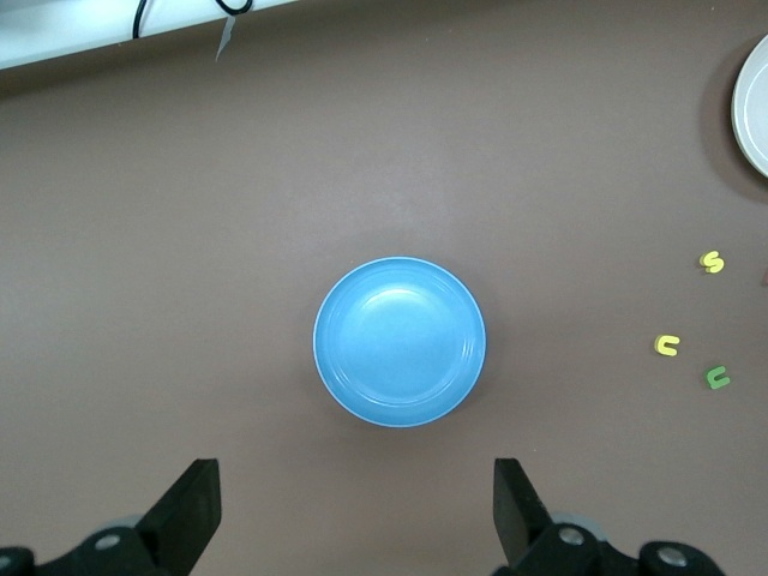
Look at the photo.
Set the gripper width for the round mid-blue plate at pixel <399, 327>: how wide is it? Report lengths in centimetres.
That'd be about 19.6 cm.
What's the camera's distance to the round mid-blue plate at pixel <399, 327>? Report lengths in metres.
Depth: 0.552 m.
